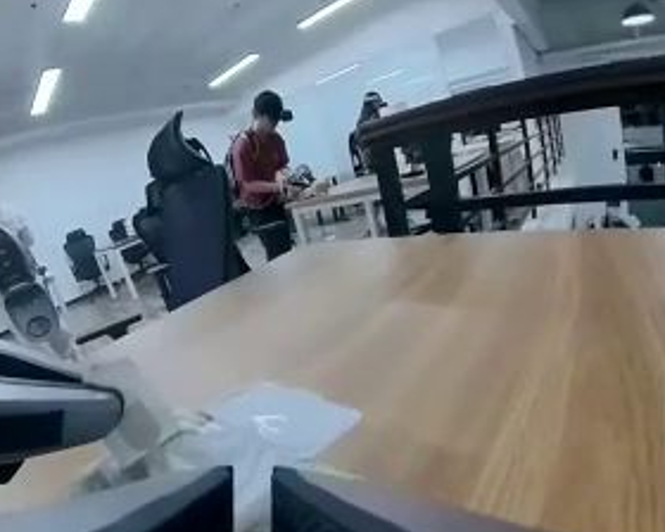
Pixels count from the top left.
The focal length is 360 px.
Would you say pixel [65, 267] is behind pixel [200, 248], depth-wise, from the camera's view? (yes/no)
Answer:
yes
Tell me how far into the scene pixel [13, 1] sits, measured from the camera. In centimetres, please.
Answer:
233.9
What's the distance to pixel [438, 279] from the camera position, in centimetres?
Answer:
50.7
What's the distance to pixel [243, 293] from the camera position, in centimetres?
Answer:
65.3
